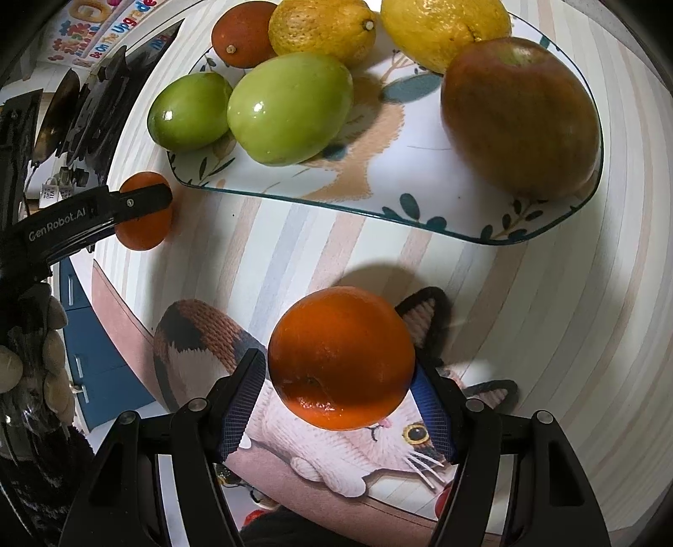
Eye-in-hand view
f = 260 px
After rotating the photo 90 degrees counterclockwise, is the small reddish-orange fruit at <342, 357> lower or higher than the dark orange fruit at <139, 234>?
higher
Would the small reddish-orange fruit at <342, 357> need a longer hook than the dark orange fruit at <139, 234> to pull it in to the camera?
no
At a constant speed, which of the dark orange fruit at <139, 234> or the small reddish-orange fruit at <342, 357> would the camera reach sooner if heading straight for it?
the small reddish-orange fruit
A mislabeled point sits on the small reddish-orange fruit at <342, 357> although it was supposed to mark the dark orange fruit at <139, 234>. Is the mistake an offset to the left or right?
right
